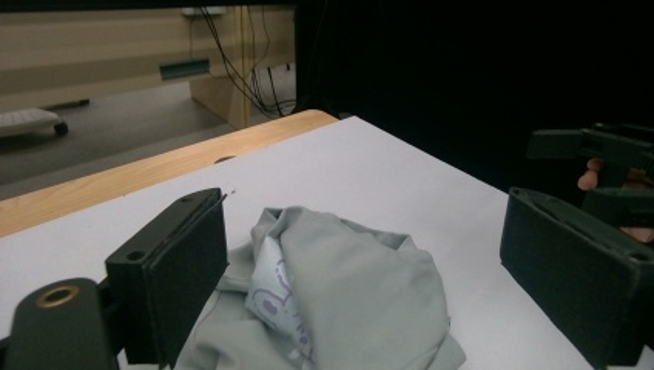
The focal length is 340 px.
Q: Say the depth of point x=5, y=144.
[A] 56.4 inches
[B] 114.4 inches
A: [A] 56.4 inches
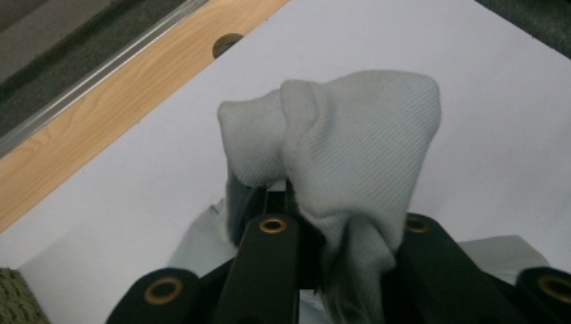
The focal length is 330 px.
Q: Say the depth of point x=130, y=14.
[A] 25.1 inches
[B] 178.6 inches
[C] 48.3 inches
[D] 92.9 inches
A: [C] 48.3 inches
